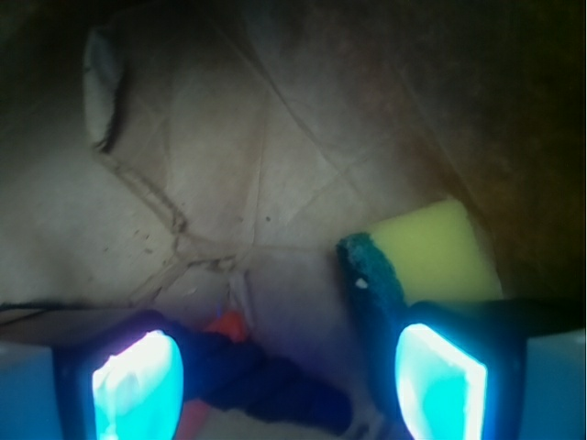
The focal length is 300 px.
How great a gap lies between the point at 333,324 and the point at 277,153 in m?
0.058

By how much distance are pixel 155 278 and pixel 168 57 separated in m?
0.065

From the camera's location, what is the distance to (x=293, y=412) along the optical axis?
87mm

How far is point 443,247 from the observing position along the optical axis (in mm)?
91

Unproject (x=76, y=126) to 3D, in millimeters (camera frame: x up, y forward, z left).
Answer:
(29, 86, 60)

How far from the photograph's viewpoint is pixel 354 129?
9.6 centimetres

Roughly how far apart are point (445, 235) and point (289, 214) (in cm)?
4.9

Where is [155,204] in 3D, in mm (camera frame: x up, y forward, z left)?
(6, 86, 35)

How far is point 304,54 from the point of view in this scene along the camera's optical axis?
3.52 inches

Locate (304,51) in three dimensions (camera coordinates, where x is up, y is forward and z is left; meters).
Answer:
(0.052, 0.089, -0.008)

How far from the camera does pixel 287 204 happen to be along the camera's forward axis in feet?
0.320

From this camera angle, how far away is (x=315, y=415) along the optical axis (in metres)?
0.089

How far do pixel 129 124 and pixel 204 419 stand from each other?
0.285ft

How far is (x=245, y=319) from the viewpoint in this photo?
0.307 ft

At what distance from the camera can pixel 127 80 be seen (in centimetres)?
7.8

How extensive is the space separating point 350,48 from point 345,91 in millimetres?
12

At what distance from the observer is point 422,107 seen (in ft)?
0.271

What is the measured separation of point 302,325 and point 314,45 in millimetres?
86
